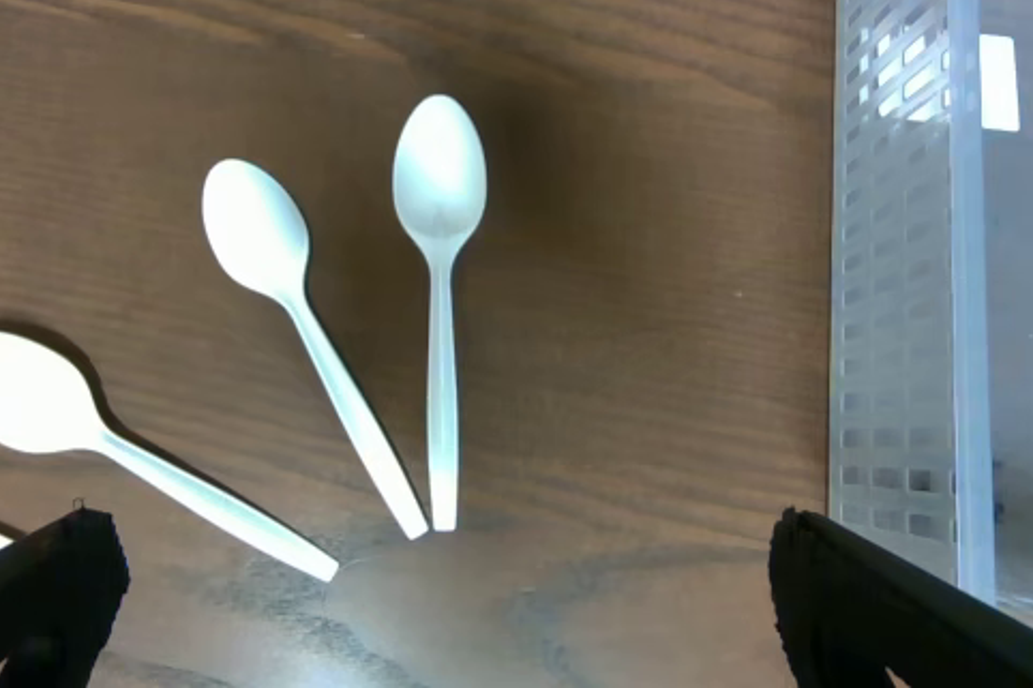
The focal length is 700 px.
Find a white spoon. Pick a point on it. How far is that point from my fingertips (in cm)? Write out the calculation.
Where the fingertips would meet: at (432, 550), depth ≈ 9.5 cm
White spoon: at (440, 159), depth ≈ 27.9 cm
Ahead = object depth - fingertip depth = 27.9 - 9.5 = 18.4 cm
Right of the fingertips ≈ 0.1 cm
Down from the fingertips ≈ -9.1 cm
Total distance = √(ahead² + right² + down²) = √(18.4² + 0.1² + (-9.1)²) = 20.5 cm
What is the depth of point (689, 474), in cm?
26.7
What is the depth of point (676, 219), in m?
0.29
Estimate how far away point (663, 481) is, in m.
0.27
